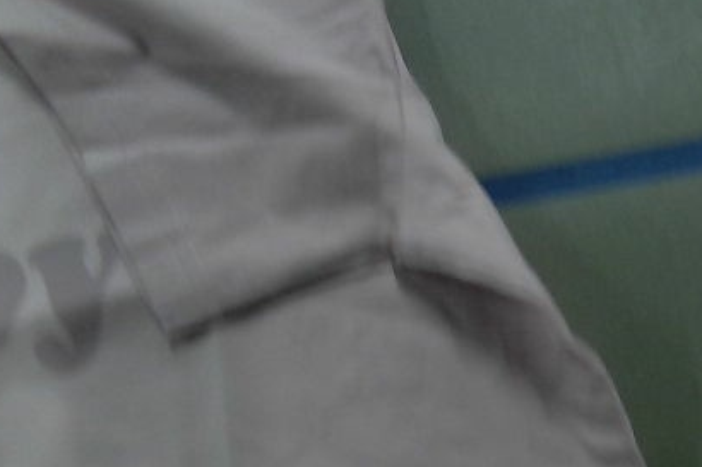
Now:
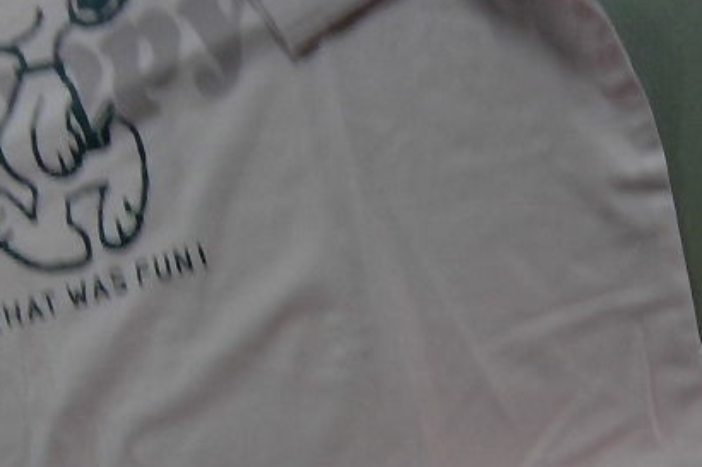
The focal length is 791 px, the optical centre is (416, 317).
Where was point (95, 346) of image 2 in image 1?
out of view
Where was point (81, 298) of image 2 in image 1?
out of view
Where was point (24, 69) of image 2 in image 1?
out of view
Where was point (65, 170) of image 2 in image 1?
out of view
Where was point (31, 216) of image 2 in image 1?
out of view
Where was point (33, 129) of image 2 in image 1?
out of view
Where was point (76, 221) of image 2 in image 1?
out of view
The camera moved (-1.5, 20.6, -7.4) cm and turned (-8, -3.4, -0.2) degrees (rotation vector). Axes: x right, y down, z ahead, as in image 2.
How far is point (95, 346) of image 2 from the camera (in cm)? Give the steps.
Same point in image 1: out of view, so can't triangulate
Estimated depth: about 34.1 cm
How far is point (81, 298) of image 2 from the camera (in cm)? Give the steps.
Same point in image 1: out of view, so can't triangulate
Estimated depth: about 34.2 cm
